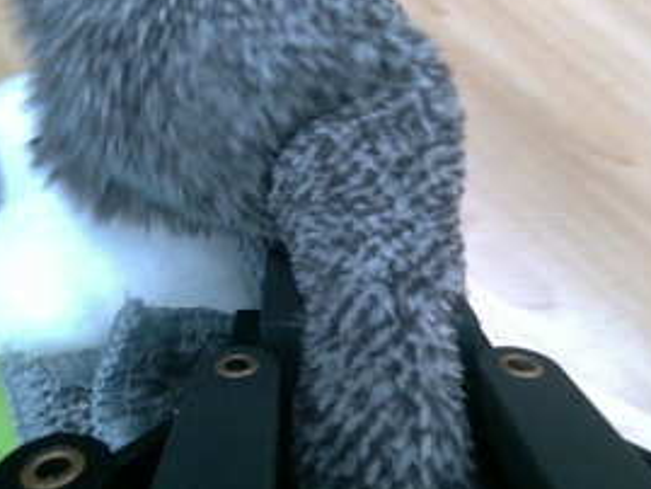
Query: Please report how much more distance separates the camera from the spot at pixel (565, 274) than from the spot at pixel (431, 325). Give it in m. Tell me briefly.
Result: It's 0.13m deeper.
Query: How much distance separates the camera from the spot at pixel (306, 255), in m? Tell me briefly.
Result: Roughly 0.08m from the viewpoint.
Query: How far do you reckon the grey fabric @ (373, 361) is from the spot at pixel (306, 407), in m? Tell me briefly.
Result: Around 0.01m, point to point.
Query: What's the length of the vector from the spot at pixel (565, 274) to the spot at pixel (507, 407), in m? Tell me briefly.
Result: Straight line: 0.15m.
